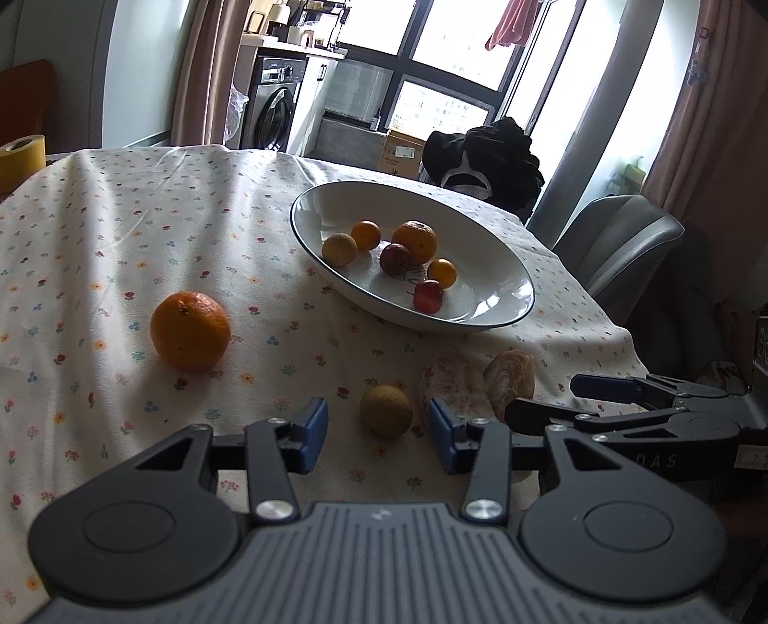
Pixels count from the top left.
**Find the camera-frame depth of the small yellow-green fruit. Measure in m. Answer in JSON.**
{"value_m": 0.173}

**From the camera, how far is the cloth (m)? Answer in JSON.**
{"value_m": 0.243}

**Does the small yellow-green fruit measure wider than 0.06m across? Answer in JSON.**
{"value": false}

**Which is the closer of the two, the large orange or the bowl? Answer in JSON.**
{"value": "large orange"}

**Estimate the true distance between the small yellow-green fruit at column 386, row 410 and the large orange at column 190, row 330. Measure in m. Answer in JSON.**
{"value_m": 0.104}

